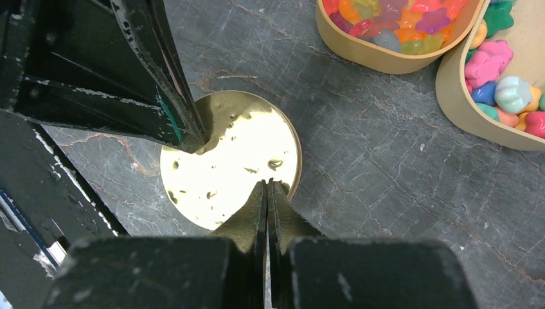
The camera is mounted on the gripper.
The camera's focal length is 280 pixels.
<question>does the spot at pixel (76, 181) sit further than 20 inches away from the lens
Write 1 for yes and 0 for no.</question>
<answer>0</answer>
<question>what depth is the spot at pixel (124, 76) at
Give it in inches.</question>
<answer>4.4 inches, roughly.</answer>
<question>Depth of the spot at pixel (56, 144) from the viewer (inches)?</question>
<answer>Somewhere near 9.7 inches.</answer>
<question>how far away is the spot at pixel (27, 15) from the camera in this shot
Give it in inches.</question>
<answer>Looks like 3.1 inches.</answer>
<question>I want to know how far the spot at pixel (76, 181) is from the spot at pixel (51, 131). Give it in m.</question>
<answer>Straight line: 0.052 metres.</answer>
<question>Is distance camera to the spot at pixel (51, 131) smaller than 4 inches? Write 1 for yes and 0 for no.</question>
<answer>0</answer>
